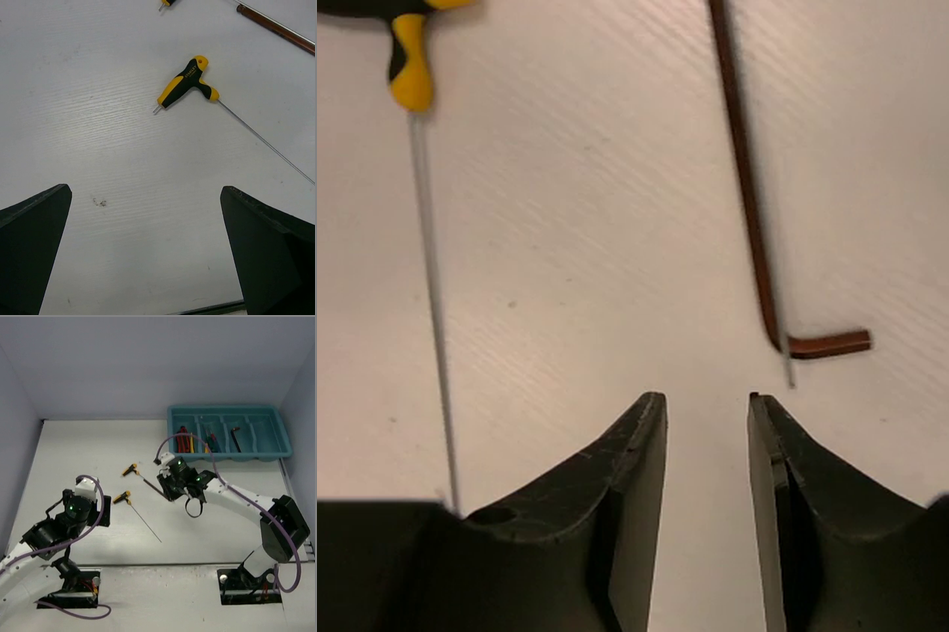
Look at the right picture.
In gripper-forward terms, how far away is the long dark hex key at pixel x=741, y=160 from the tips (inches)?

Around 4.3 in forward.

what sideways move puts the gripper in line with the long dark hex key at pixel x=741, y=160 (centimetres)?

Around 1.3 cm to the right.

